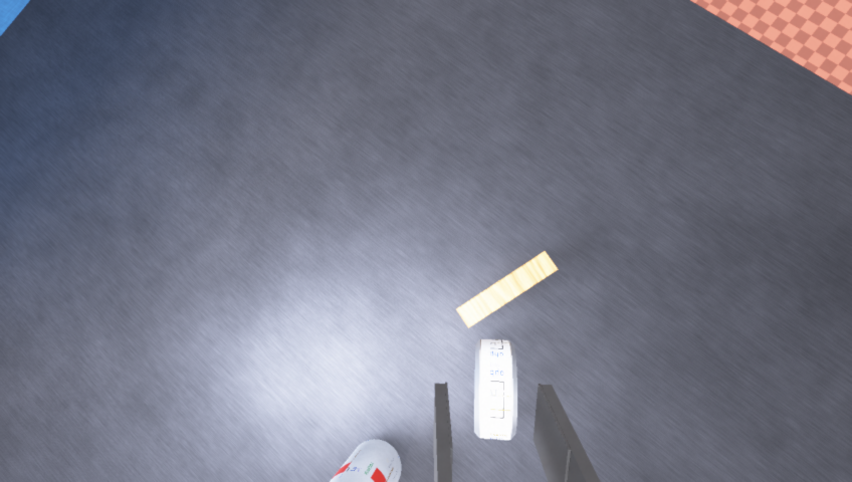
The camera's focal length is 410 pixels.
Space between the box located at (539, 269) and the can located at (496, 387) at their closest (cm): 1.6
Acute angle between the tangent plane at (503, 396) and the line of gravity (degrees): 86
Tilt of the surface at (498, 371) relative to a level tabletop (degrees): 31
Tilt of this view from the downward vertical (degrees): 10
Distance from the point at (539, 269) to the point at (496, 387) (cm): 10.7
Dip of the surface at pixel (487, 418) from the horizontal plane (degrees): 23
